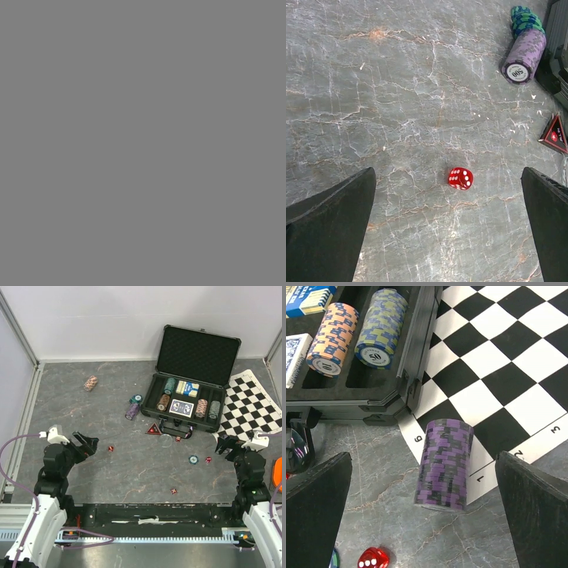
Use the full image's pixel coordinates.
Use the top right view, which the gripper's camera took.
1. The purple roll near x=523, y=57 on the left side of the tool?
no
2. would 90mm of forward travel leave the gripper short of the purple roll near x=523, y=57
yes
